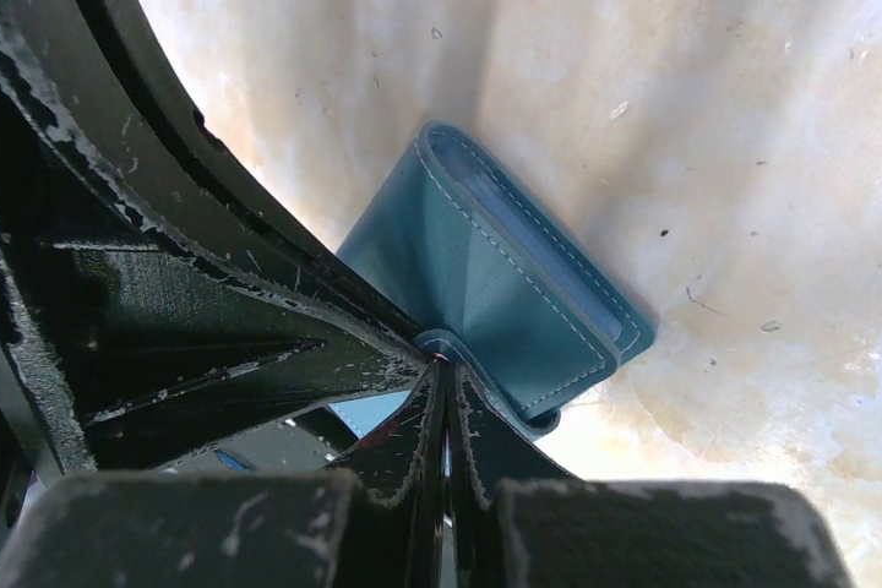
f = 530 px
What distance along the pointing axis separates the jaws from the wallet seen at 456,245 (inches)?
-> 0.5 inches.
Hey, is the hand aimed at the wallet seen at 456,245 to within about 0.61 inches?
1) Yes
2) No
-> 2) No
